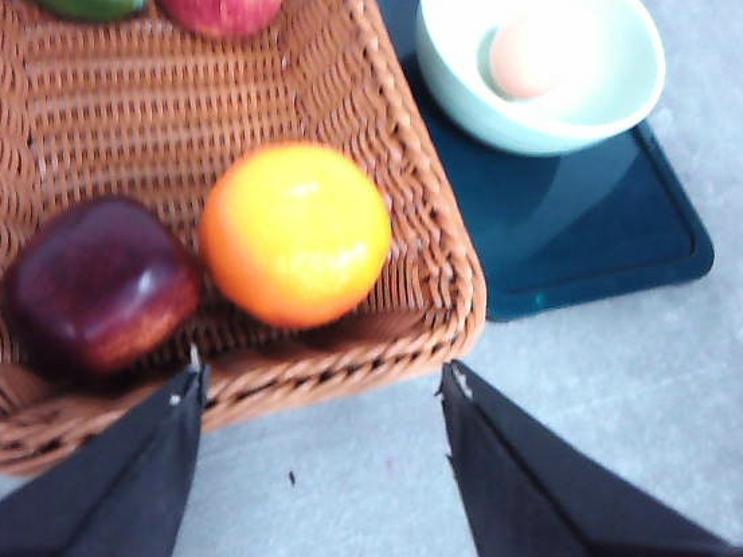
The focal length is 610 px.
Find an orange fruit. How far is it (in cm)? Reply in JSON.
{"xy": [296, 224], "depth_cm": 22.6}
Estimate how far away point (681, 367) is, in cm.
32.6
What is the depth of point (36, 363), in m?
0.214
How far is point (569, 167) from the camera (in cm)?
36.3
